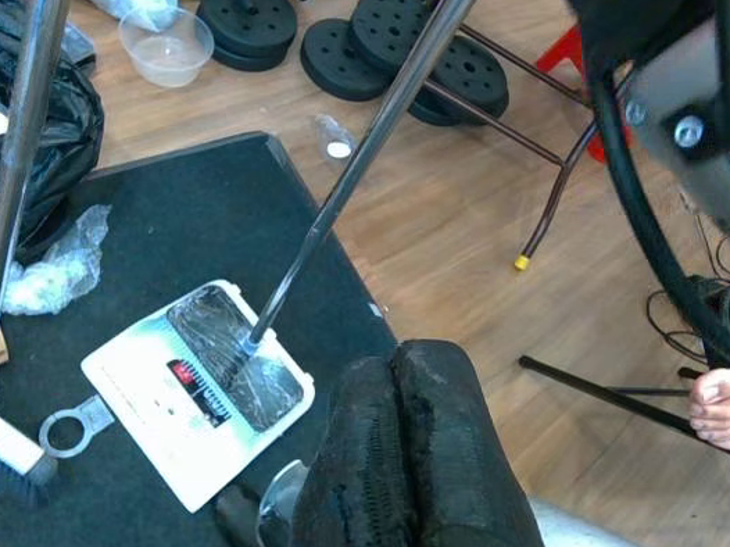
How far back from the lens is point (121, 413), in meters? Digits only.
0.750
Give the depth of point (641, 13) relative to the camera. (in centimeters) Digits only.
18.6
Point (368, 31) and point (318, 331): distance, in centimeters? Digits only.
64.8
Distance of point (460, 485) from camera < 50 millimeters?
no
